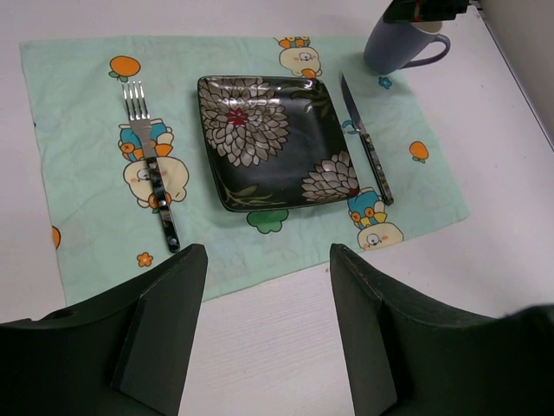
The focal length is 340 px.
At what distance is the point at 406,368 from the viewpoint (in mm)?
62

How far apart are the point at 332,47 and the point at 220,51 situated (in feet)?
0.65

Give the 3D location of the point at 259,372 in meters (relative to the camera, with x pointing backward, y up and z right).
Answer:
(-0.361, -0.170, -0.022)

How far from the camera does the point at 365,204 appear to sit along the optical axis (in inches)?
18.77

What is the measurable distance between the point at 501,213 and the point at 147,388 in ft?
2.05

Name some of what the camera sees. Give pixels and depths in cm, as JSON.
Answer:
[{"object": "fork", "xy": [151, 173], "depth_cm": 38.7}, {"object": "cartoon-print placemat", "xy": [79, 113], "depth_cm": 39.1}, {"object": "white bench", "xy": [286, 347], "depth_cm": 37.8}, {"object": "knife", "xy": [366, 143], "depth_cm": 51.0}, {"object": "mug", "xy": [398, 48], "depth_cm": 49.2}]

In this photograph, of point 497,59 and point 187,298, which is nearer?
point 187,298

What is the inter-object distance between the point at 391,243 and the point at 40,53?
0.51 meters

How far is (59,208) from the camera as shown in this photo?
1.152 ft

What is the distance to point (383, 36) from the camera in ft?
1.62

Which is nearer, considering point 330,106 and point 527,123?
point 330,106

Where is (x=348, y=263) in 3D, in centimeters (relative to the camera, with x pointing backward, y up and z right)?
(-11.4, -1.7, 2.3)

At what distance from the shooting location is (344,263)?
0.383 ft

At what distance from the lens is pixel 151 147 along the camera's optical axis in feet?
1.31

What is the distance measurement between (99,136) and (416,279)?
1.446ft

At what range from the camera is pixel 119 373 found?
0.230 ft

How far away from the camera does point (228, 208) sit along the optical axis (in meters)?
0.38

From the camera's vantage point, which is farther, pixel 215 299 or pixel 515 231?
pixel 515 231
